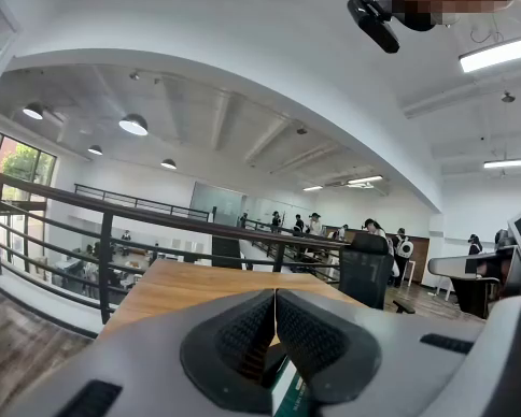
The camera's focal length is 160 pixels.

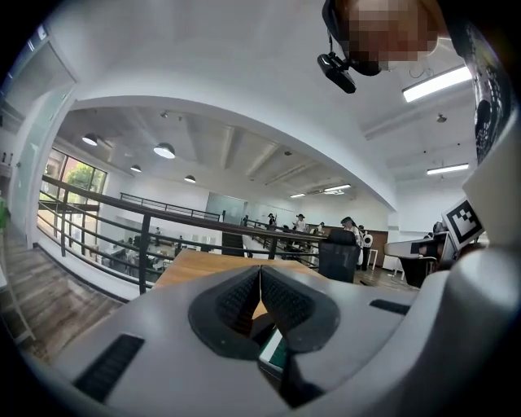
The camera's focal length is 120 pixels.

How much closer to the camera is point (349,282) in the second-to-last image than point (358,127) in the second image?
0.90 meters
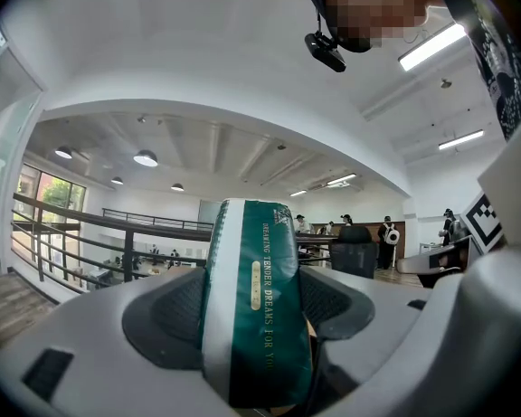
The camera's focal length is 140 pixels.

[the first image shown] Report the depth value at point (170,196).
5.73 meters
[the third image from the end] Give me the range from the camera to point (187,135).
5.36 meters
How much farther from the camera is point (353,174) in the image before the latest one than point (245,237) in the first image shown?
0.64 meters
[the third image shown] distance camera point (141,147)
3.74 meters
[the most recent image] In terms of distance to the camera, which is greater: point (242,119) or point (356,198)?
point (356,198)
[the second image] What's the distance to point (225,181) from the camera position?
5.87 meters
